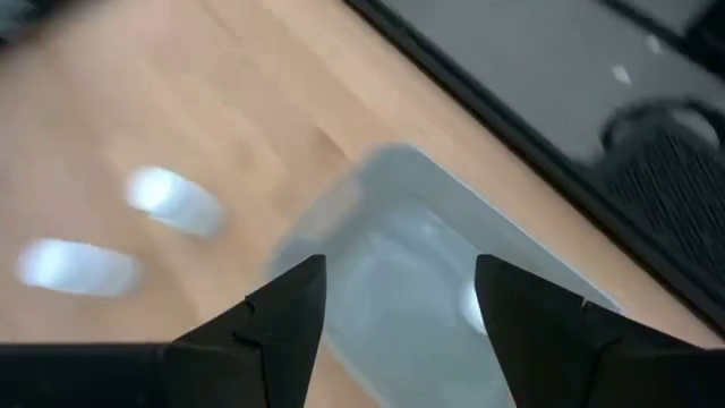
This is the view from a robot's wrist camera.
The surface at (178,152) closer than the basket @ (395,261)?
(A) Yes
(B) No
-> (B)
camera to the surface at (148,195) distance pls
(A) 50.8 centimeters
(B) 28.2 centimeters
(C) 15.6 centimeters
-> (B)
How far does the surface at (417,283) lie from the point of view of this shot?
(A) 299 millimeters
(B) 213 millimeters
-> (A)
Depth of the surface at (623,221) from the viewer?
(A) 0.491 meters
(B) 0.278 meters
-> (B)
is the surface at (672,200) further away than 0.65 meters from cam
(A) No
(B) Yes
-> (A)
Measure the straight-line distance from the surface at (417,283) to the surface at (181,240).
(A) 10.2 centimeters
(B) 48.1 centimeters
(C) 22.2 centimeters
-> (C)
